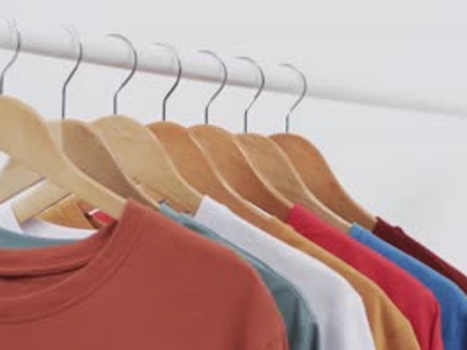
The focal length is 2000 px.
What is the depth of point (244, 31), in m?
2.987
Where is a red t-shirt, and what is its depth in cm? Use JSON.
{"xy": [393, 290], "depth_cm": 200.8}
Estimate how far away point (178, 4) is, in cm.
300.9
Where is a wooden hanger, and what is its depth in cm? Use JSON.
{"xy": [80, 157], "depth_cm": 184.5}
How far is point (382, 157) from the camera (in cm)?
286.5
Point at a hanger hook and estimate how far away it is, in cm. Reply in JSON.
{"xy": [71, 71], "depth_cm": 192.7}
